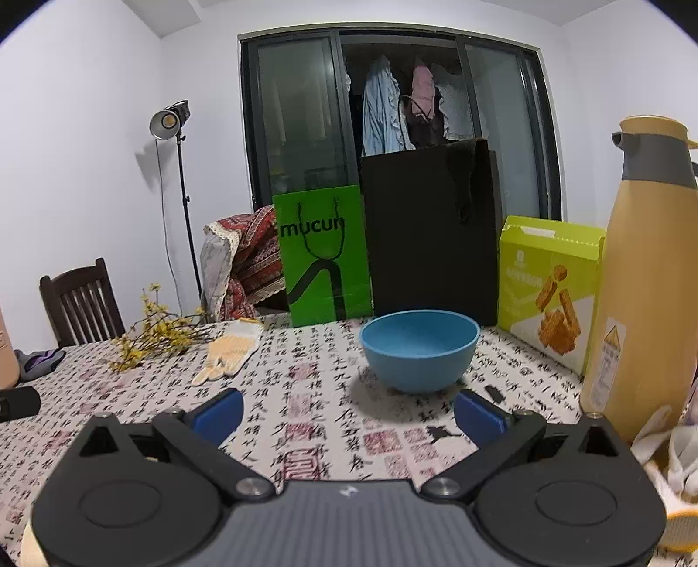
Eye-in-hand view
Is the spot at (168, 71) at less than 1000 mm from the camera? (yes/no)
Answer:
no
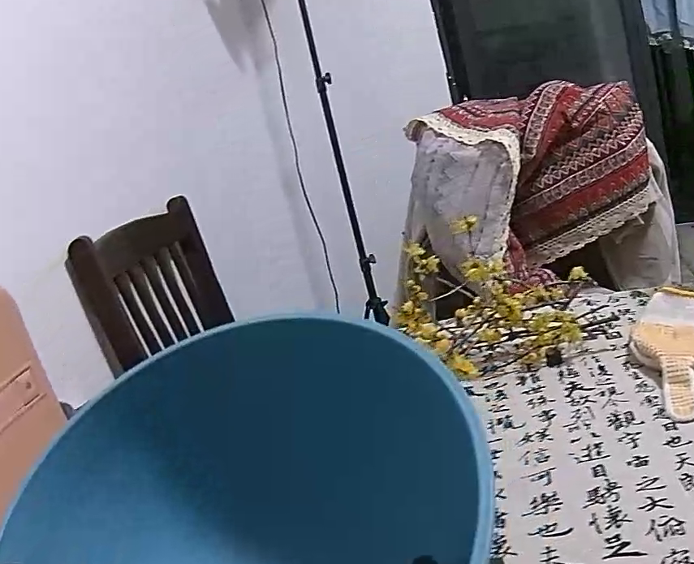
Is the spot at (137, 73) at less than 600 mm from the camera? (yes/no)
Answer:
no
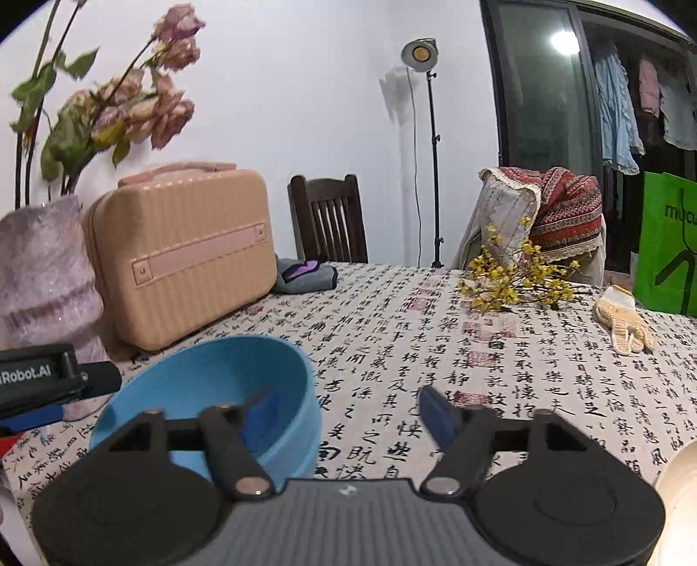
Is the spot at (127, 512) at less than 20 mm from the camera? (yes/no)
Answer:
no
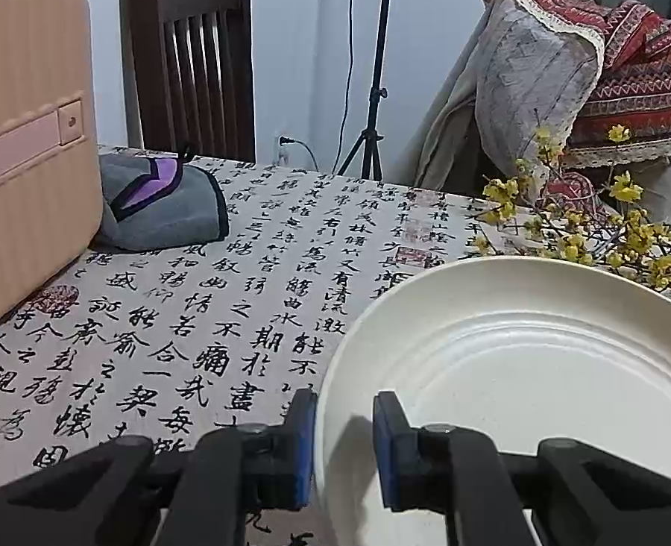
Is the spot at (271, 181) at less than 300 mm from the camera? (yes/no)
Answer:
no
